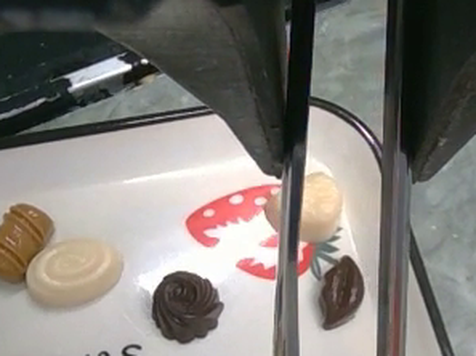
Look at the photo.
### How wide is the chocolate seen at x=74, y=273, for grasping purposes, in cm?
3.8 centimetres

